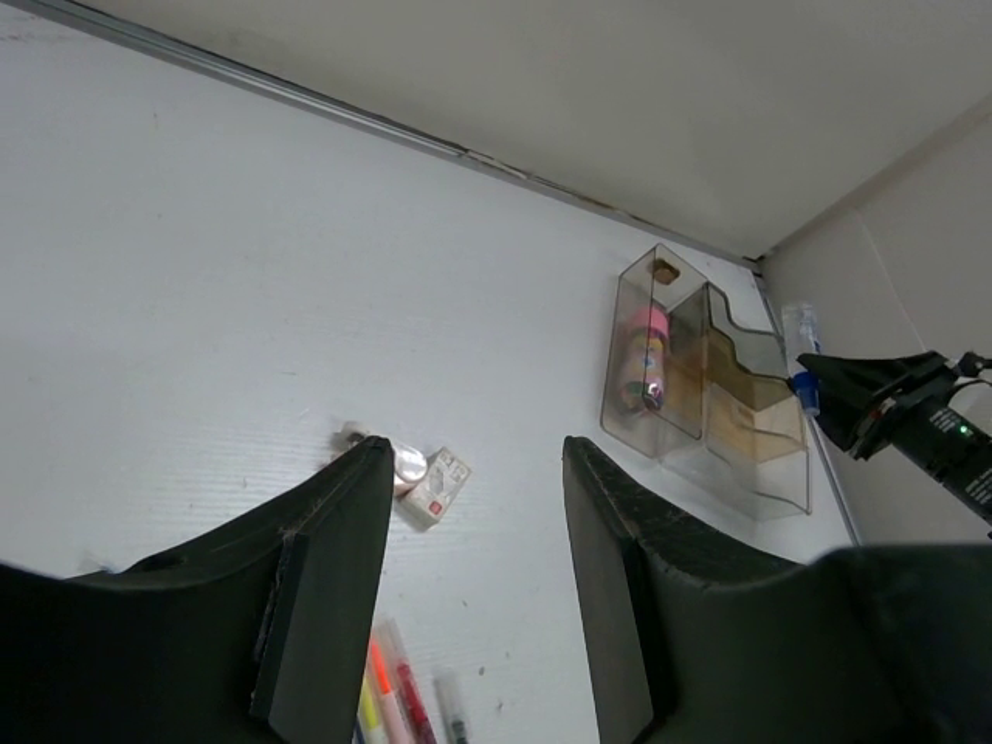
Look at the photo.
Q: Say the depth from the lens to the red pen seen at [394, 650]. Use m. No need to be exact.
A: About 0.40 meters from the camera.
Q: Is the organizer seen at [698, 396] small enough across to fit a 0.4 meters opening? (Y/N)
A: Y
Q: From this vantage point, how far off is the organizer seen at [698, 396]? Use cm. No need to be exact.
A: Looks like 63 centimeters.
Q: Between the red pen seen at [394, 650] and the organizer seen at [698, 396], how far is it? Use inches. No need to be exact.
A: Approximately 16 inches.
